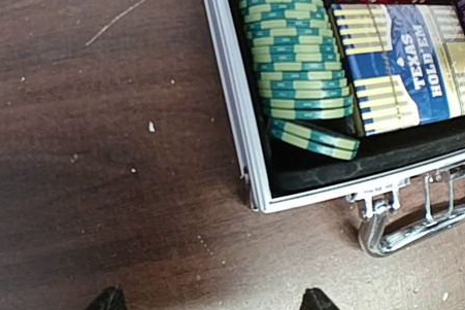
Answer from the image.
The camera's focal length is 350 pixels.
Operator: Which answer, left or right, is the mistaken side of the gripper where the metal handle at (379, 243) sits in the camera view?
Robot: left
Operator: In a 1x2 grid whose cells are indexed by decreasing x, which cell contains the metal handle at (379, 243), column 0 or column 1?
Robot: column 0
